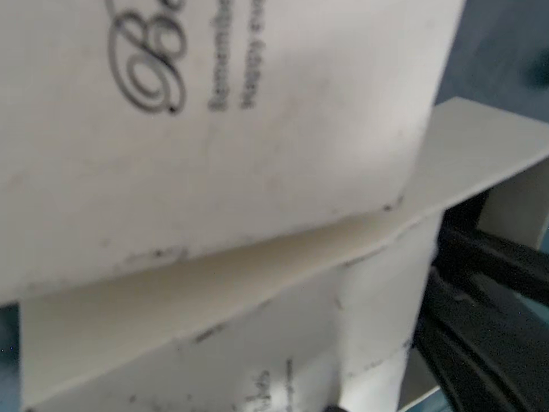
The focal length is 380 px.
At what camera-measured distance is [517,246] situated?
0.390 ft

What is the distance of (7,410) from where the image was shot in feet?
0.30

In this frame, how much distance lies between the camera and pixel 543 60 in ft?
0.43

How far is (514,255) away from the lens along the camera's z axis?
0.385 feet

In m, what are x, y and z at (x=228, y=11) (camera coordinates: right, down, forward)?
(-0.005, -0.019, 0.041)

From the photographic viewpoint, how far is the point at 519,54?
12.3 cm

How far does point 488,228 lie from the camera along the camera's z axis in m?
0.13

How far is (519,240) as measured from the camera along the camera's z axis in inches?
4.85

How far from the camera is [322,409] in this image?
8.2 cm

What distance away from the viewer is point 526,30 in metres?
0.12
